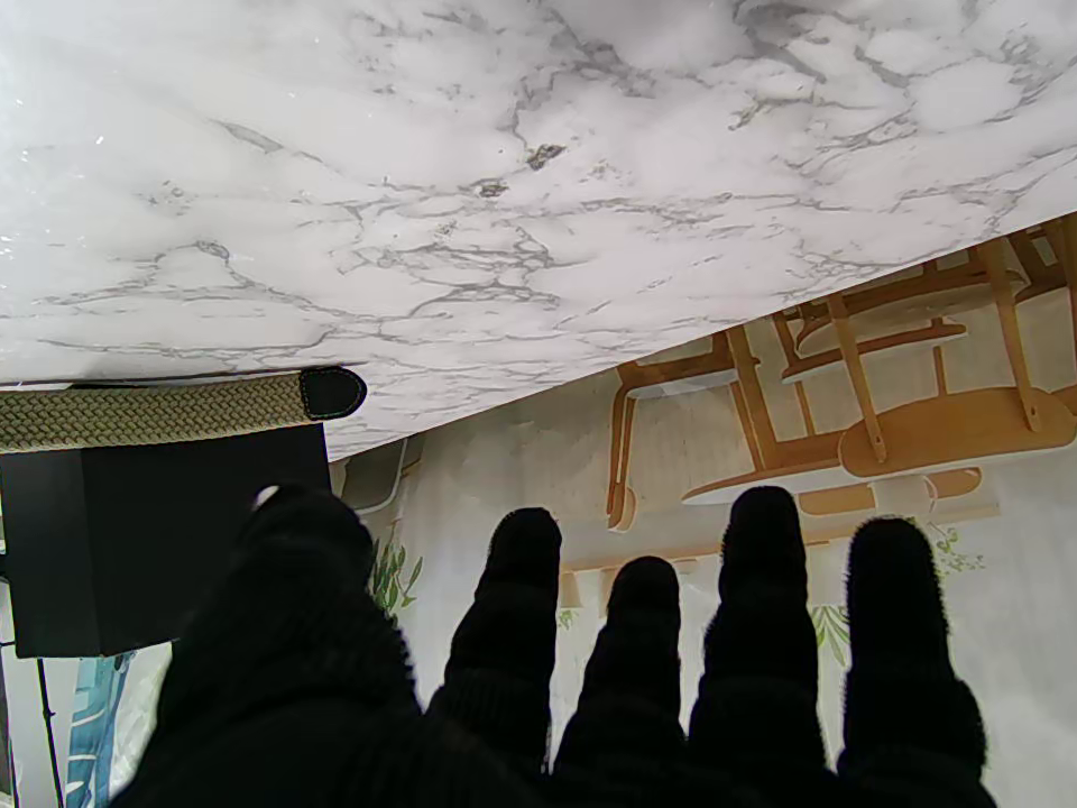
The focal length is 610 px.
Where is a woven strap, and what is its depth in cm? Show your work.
Pixel: (108, 416)
Opposite edges: (108, 387), (111, 445)
Size in pixels = sqrt((111 - 108)^2 + (445 - 387)^2) = 58 px
Real size: about 3.0 cm
Depth = focal length * real size / size in pixels = 610 * 3.0 / 58 = 31.6 cm
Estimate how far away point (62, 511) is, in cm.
33.9
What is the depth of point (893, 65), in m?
0.177
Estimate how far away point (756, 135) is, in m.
0.203
